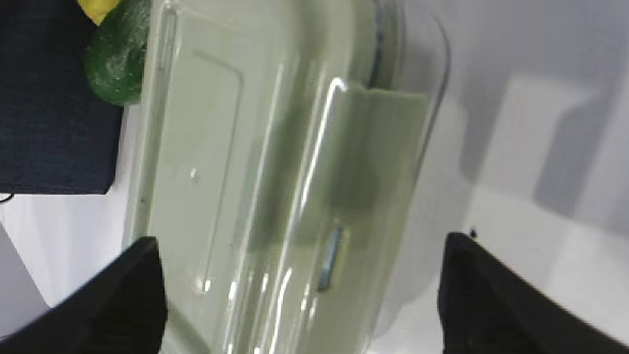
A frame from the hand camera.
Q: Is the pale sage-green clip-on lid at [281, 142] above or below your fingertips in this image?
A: Above.
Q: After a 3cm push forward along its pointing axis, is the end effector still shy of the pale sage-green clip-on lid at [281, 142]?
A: No.
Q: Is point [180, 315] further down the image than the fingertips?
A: Yes.
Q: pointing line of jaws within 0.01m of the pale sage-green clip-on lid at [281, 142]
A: No.
